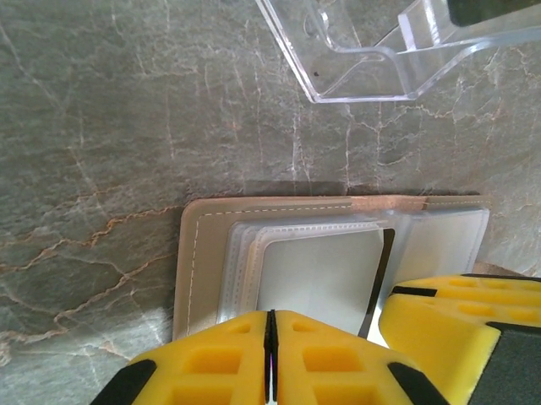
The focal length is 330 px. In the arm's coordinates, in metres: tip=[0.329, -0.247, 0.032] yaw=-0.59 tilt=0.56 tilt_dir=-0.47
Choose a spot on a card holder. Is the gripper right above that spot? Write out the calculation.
Card holder: pixel (202, 253)
Where the gripper would land: (254, 307)
Error right in the image ≈ -0.013 m
Error up in the image ≈ 0.020 m
Image right, in the arm's axes = (cos(yaw), sin(yaw)) = (cos(-0.59), sin(-0.59)) = (0.831, -0.556)
Image up, in the arm's axes = (-sin(yaw), cos(yaw)) = (0.556, 0.831)
Move = error right × image right + error up × image up = -0.013 × (0.831, -0.556) + 0.020 × (0.556, 0.831) = (0.000, 0.024) m
Target = tip + move = (0.329, -0.247) + (0.000, 0.024) = (0.329, -0.223) m
Length of the move = √(0.000² + 0.024²) = 0.024 m
Lined up (within 0.02 m)? 0.024 ≥ 0.02, so no
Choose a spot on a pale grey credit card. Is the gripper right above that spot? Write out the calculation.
Pale grey credit card: pixel (321, 270)
Where the gripper would land: (254, 307)
Error right in the image ≈ 0.026 m
Error up in the image ≈ 0.004 m
Image right, in the arm's axes = (cos(yaw), sin(yaw)) = (cos(-0.59), sin(-0.59)) = (0.831, -0.556)
Image up, in the arm's axes = (-sin(yaw), cos(yaw)) = (0.556, 0.831)
Move = error right × image right + error up × image up = 0.026 × (0.831, -0.556) + 0.004 × (0.556, 0.831) = (0.024, -0.011) m
Target = tip + move = (0.329, -0.247) + (0.024, -0.011) = (0.353, -0.258) m
Length of the move = √(0.024² + (-0.011)²) = 0.026 m
Lined up (within 0.02 m)? 0.026 ≥ 0.02, so no
